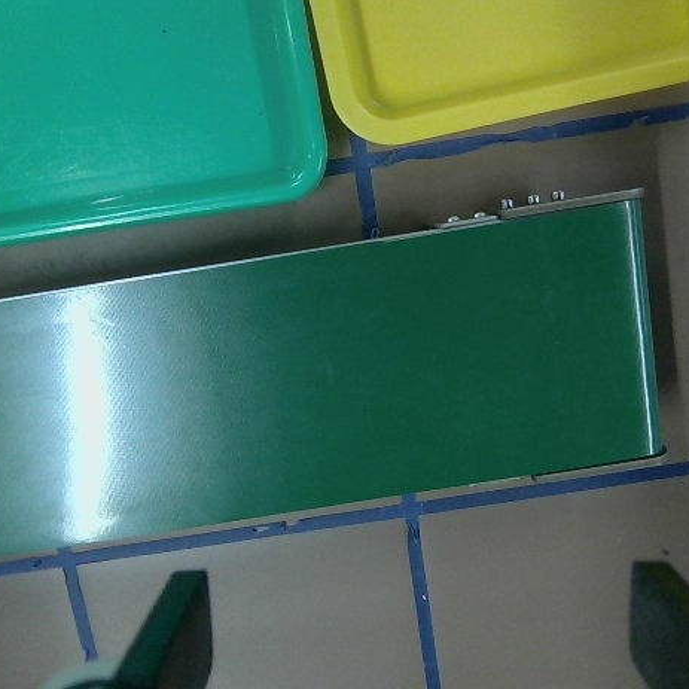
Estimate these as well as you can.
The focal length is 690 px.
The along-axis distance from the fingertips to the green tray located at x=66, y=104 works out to 0.29 metres.
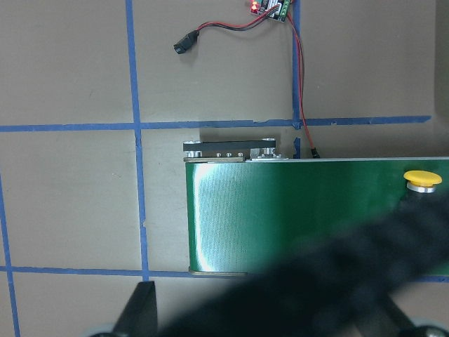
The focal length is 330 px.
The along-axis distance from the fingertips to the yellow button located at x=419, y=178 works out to 0.23 metres.
